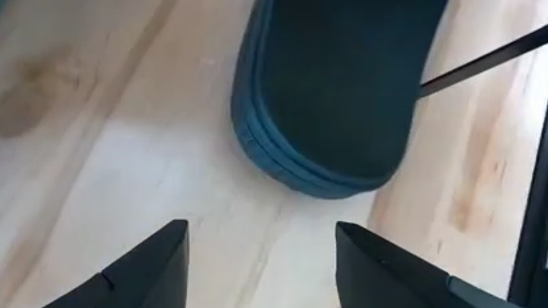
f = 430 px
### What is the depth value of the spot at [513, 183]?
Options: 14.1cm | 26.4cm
26.4cm

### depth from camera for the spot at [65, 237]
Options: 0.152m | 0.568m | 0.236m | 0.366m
0.152m

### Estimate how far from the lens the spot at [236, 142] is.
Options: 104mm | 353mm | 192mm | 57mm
192mm

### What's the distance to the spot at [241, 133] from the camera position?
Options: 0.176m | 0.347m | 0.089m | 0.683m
0.176m

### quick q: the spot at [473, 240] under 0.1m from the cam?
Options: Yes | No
No

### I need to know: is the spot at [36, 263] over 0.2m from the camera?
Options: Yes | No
No

